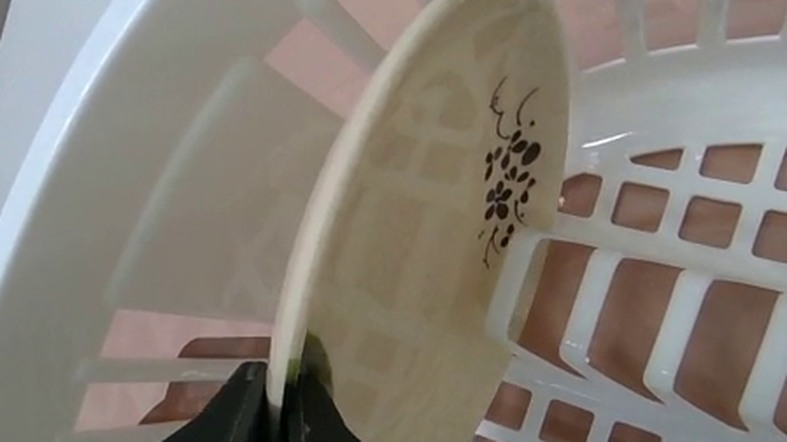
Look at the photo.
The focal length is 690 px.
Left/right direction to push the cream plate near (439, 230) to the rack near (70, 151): left.
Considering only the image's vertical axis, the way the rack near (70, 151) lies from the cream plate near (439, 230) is up.
